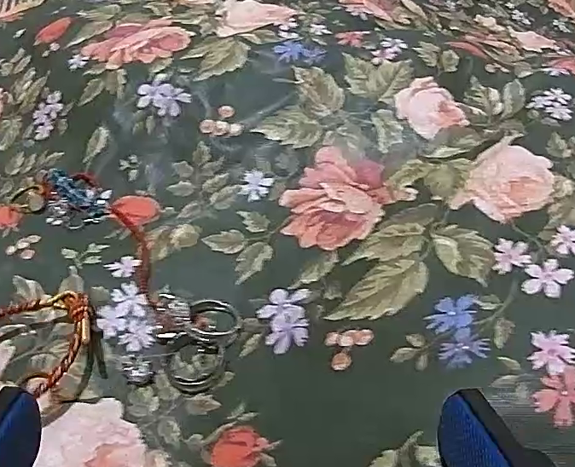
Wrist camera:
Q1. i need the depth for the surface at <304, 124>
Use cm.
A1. 24.0

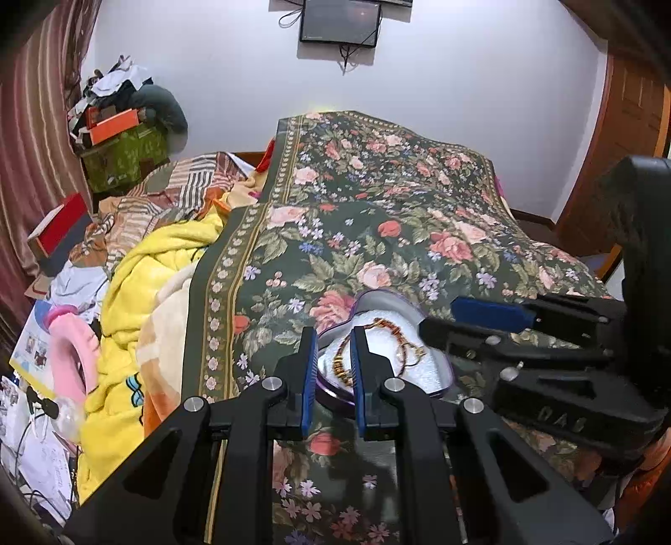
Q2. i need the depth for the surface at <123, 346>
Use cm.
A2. 24.4

